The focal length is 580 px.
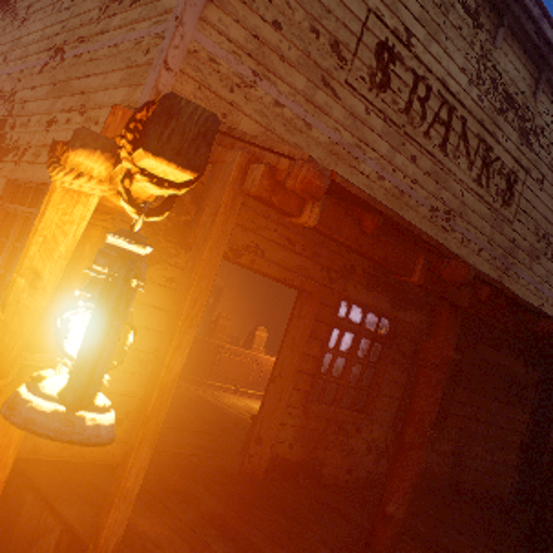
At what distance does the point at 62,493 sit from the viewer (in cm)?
459

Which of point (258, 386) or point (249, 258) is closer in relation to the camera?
point (249, 258)

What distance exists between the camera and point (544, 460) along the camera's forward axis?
1293 centimetres

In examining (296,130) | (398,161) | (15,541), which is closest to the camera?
(15,541)

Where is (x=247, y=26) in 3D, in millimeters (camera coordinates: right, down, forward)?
(-291, -2564, 5764)

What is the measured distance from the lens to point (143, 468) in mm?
3615

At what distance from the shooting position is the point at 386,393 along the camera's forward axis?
8383 mm

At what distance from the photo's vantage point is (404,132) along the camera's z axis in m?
7.75

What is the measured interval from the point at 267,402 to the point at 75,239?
5.46m

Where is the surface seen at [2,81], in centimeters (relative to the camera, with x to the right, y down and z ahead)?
(-419, -302, 880)

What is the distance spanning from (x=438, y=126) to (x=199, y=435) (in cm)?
547

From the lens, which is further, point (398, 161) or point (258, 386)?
point (258, 386)

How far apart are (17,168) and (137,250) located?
6.59 m

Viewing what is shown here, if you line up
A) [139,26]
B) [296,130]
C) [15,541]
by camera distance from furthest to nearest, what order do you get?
[296,130] → [139,26] → [15,541]

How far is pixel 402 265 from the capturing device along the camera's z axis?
184 inches

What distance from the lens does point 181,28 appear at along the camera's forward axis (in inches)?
207

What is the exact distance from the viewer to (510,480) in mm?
11650

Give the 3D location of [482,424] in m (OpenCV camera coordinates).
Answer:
(3.67, 2.57, 10.54)

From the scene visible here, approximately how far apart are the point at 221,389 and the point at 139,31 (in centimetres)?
872

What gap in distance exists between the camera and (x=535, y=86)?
32.8ft

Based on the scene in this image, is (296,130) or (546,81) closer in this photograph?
(296,130)

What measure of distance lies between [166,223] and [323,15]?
3.07 meters

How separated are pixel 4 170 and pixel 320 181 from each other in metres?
5.43
